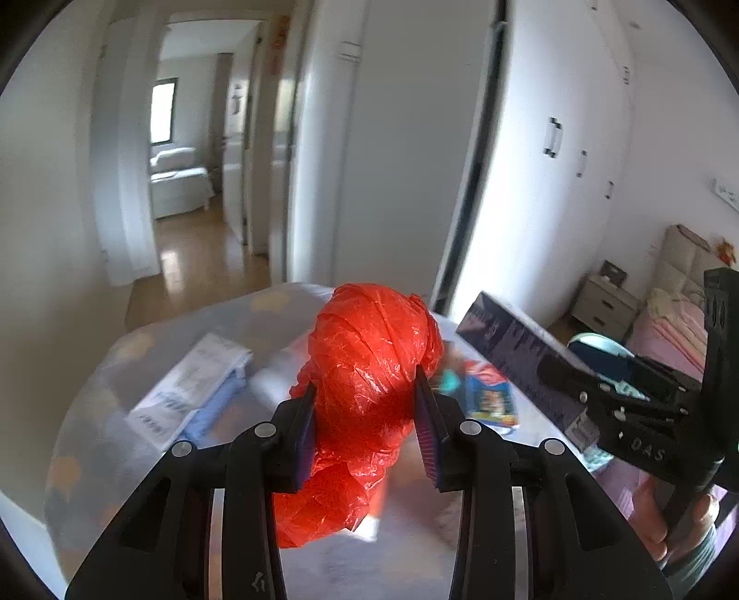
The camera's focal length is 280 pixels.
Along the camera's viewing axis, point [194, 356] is 22.5 centimetres out.
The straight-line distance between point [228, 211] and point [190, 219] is 68.0 centimetres.
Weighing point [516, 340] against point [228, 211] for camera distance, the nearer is point [516, 340].
